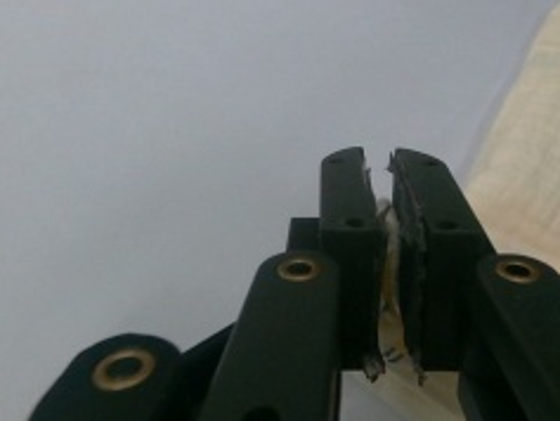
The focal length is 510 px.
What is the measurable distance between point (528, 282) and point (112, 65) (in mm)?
210

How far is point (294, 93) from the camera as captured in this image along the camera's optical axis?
0.709ft

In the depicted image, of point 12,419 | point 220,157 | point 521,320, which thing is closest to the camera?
point 521,320

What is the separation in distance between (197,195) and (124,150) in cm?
3.8

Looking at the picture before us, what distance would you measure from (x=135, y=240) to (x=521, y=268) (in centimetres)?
13.7

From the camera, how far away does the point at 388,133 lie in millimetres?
200

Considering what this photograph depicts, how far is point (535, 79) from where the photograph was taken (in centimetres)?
21.1

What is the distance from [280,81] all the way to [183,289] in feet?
0.33

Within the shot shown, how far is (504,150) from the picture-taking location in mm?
190

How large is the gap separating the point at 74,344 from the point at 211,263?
0.05 m

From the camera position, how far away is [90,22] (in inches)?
9.95

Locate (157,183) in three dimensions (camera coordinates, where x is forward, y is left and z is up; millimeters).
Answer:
(194, 44, 10)

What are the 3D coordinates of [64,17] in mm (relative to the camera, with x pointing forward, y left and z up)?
(256, 101, 92)

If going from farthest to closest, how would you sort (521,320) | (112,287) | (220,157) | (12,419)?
1. (220,157)
2. (112,287)
3. (12,419)
4. (521,320)

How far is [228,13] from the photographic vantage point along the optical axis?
9.88 inches

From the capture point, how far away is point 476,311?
0.07 m

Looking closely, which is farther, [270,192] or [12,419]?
[270,192]

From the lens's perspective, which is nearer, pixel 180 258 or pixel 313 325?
pixel 313 325

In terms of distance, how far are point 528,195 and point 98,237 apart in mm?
152

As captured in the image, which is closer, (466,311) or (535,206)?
(466,311)

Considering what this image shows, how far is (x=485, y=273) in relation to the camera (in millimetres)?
71

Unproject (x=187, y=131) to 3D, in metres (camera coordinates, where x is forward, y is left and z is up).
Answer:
(0.208, 0.035, 0.031)

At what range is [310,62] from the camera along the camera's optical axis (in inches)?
8.91
